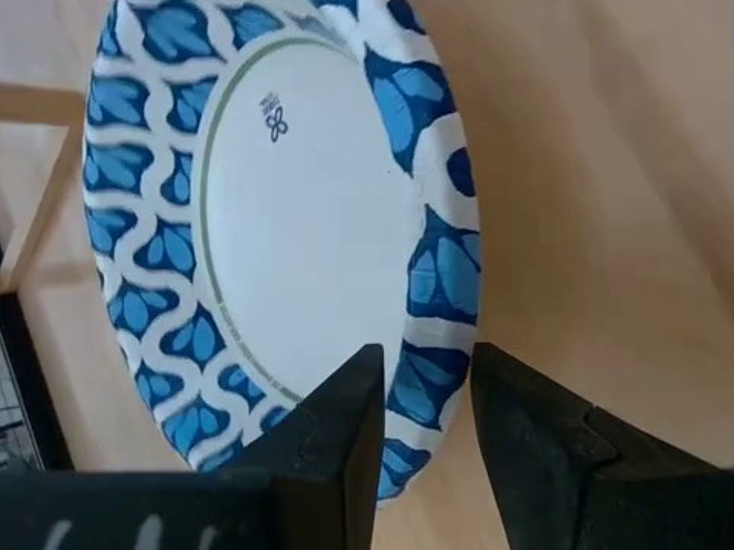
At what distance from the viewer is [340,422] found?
0.221ft

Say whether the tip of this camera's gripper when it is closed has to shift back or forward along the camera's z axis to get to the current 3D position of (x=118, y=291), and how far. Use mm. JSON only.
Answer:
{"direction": "forward", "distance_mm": 103}

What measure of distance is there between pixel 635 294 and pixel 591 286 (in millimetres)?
10

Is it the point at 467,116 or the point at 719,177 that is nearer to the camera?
the point at 719,177

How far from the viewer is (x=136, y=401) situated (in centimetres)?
31.2

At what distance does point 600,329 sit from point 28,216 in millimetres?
397

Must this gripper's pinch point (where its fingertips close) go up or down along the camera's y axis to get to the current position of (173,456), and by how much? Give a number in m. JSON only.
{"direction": "down", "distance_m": 0.085}

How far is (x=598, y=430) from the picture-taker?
64 mm

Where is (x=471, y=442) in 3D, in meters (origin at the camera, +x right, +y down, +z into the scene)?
(0.032, 0.051, 0.149)

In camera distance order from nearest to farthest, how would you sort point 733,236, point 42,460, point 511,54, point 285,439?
point 285,439
point 733,236
point 511,54
point 42,460

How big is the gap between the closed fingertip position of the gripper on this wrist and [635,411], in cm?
5.0

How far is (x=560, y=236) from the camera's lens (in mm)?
119

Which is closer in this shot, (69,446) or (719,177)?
(719,177)

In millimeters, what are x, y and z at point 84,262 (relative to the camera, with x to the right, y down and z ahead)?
(-182, -8, 329)

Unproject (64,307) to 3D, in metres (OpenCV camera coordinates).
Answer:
(-0.220, 0.024, 0.372)

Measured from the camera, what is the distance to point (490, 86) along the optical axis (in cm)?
12.5

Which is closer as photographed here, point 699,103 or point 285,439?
point 285,439

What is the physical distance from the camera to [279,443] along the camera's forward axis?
2.45 inches

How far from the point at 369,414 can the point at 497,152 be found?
0.082 metres

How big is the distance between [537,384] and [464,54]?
9.0 cm

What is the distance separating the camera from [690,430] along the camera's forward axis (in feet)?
0.348

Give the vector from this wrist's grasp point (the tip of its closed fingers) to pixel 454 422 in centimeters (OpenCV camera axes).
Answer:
(1.1, 2.6, 4.3)

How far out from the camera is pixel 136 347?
0.209 meters

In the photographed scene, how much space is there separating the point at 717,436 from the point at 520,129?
0.083 m

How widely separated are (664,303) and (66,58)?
0.338 metres

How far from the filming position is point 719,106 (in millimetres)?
93

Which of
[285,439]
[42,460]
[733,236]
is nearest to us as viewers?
[285,439]
